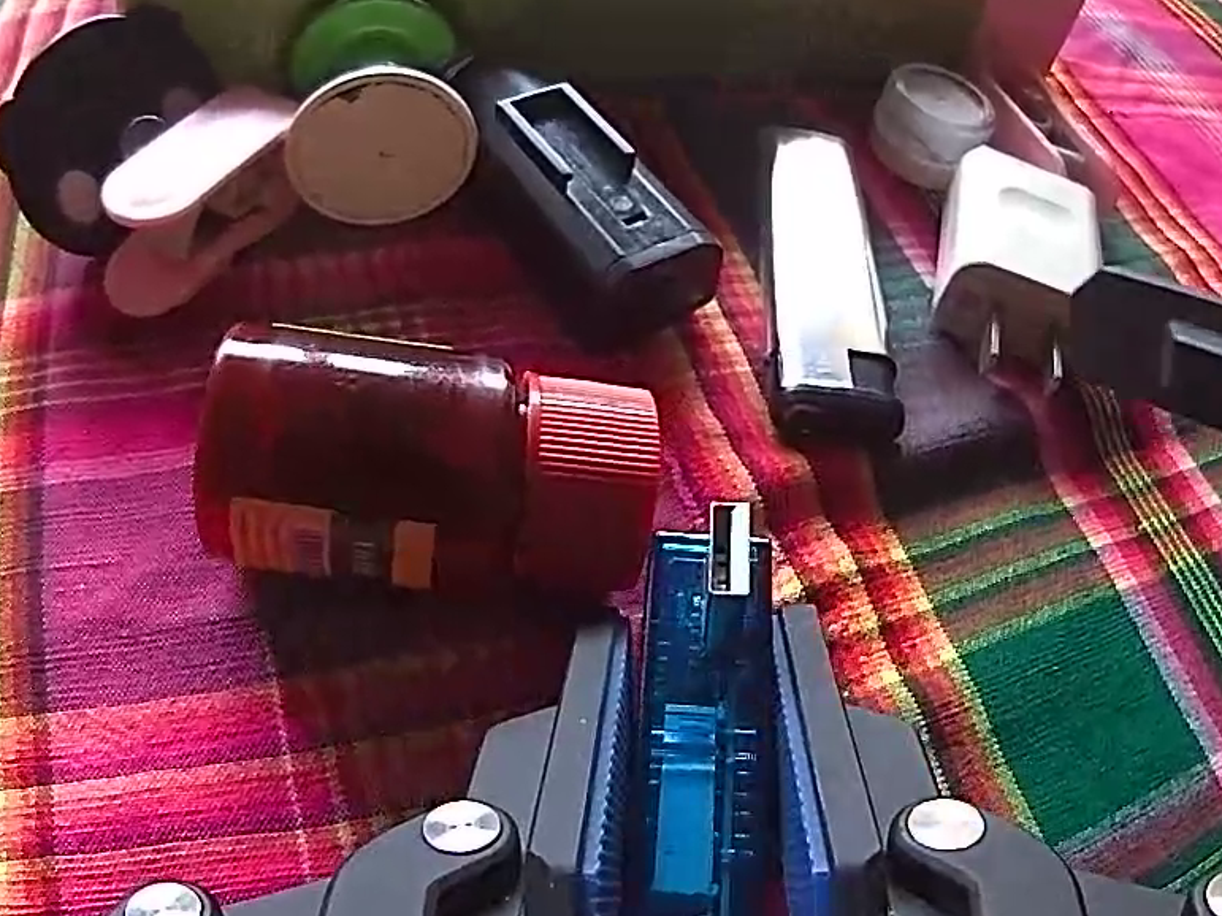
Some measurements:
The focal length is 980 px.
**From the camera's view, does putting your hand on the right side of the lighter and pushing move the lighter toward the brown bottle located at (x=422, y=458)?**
yes

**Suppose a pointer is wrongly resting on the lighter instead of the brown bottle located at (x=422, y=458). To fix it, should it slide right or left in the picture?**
left

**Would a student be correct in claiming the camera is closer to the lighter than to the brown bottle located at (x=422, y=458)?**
no

